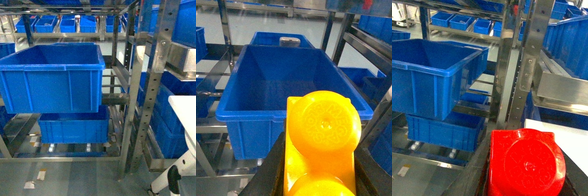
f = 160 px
How far off is the red block @ column 524, row 163 from whoever took this picture?
A) 266 mm B) 63 mm C) 31 mm D) 130 mm
Answer:
B
Calculate the distance from the red block @ column 524, row 163 to pixel column 411, row 131.
A) 2291 mm B) 4983 mm C) 484 mm D) 1053 mm
Answer:
D
For this image, is the camera closer to pixel column 397, row 37 or not, when compared with pixel column 550, row 104?
A) No B) Yes
Answer:
A
